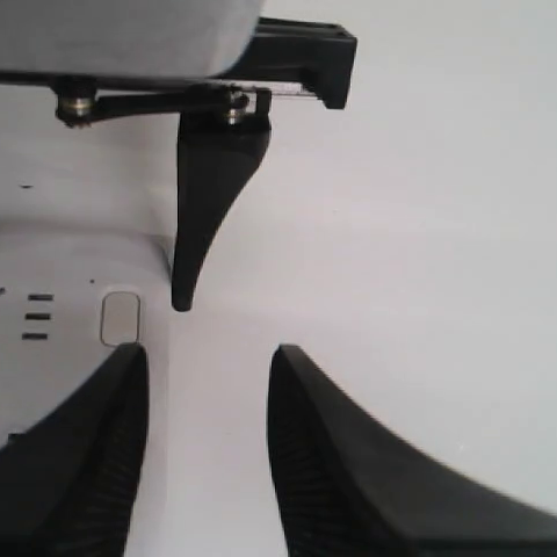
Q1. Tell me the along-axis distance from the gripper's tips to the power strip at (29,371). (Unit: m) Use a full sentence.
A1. Ignoring sideways offset, the power strip at (29,371) is ahead of the fingertips along the tool axis by 0.048 m.

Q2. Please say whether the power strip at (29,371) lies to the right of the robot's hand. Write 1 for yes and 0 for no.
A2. 0

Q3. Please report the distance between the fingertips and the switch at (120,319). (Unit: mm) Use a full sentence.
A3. Right now, the switch at (120,319) is 69 mm from the gripper tips.

